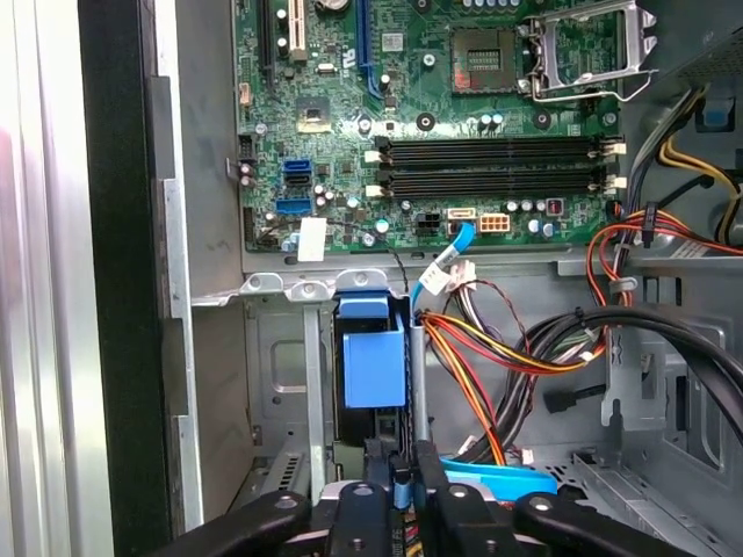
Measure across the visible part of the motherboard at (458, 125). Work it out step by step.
Actual size ~ 24.4 cm
Endpoints: (238, 125), (618, 125)
Size in the image = 618 - 238 = 380 px
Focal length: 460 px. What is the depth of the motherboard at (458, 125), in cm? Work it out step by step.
Depth = focal length * actual size / size in the image = 460 * 24.4 / 380 = 29.5 cm
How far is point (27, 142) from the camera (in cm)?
31.0
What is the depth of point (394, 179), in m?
0.290
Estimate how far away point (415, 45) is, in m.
0.291
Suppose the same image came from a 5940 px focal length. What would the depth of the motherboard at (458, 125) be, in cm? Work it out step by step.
Depth = focal length * actual size / size in the image = 5940 * 24.4 / 380 = 381.4 cm
